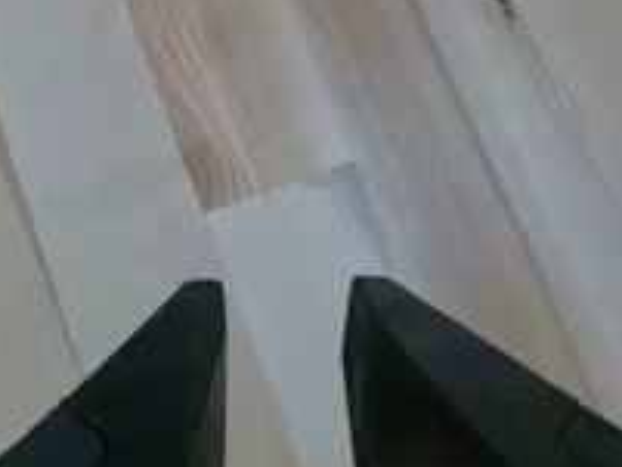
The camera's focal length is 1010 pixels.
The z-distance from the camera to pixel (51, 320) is 25.8 centimeters.
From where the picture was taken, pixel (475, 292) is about 27.4 centimeters away.
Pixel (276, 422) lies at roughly 26.1 centimeters from the camera.
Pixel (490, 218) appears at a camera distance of 27.8 centimeters.
